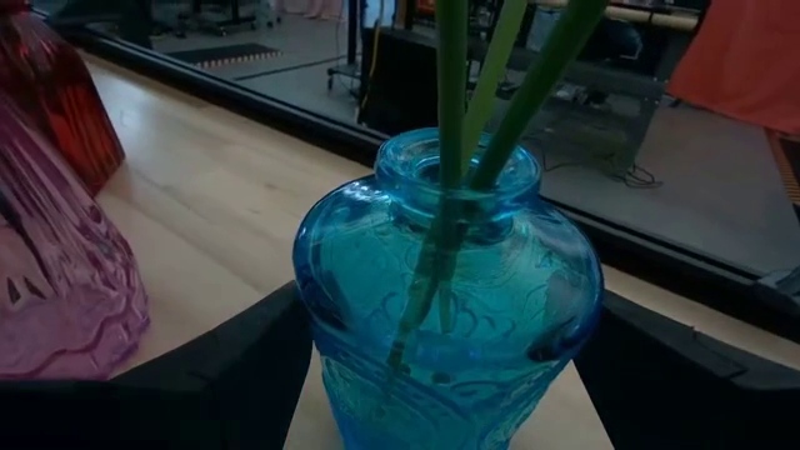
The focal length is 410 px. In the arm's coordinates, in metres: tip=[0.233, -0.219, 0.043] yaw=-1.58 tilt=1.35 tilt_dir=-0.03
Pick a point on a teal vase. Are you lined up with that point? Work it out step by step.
Teal vase: at (445, 300)
Where the gripper would land if lowered straight down: (417, 418)
Offset right in the image ≈ -0.005 m, after correcting for the viewing angle (in raw pixels, the point is right of the landing spot)
Offset up in the image ≈ -0.026 m, after correcting for the viewing angle (in raw pixels, the point is above the landing spot)
Image right, in the arm's axes = (cos(yaw), sin(yaw)) = (cos(-1.58), sin(-1.58)) = (-0.009, -1.000)
Image up, in the arm's axes = (-sin(yaw), cos(yaw)) = (1.000, -0.009)
Move = offset right · image right + offset up · image up = -0.005 · (-0.009, -1.000) + (-0.026) · (1.000, -0.009) = (-0.026, 0.005) m
Goal = tip + move = (0.233, -0.219) + (-0.026, 0.005) = (0.207, -0.214) m
Distance to move = √((-0.026)² + 0.005²) = 0.026 m
Lined up (within 0.02 m)? 0.026 ≥ 0.02, so no
